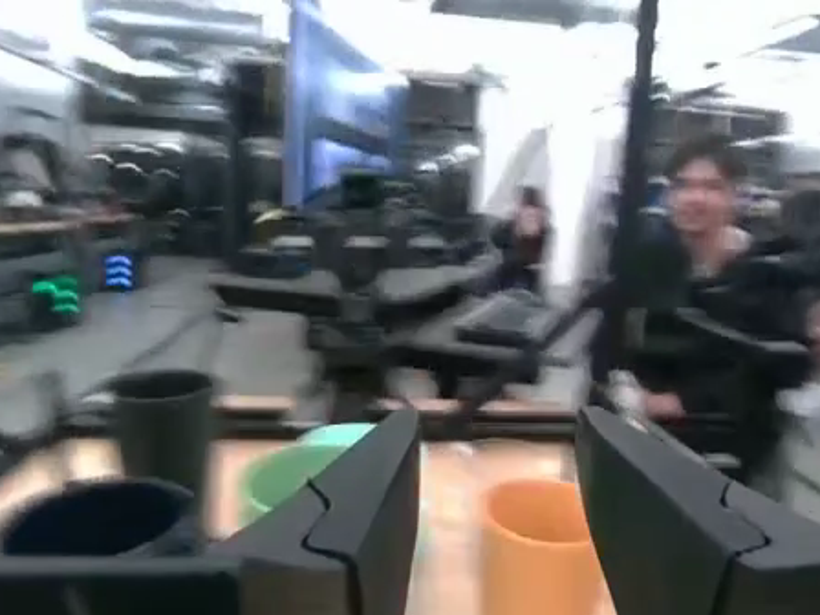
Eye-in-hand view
Side offset from my fingertips to the tall black cup at (x=163, y=414)?
A) left: 20 centimetres B) right: 20 centimetres
A
Tell me the sideways distance I'd have to cover to line up with the orange cup at (x=539, y=557).
A) right: 4 centimetres B) left: 4 centimetres
A
Looking down the gripper's axis, how far ahead of the tips is the orange cup at (x=539, y=557)?
A) 4 centimetres B) 27 centimetres C) 8 centimetres D) 15 centimetres
D
I'm the arm. In my wrist camera, how far is the orange cup at (x=539, y=557) above or below where I'm pointing?
A) up: 15 centimetres B) down: 15 centimetres
B
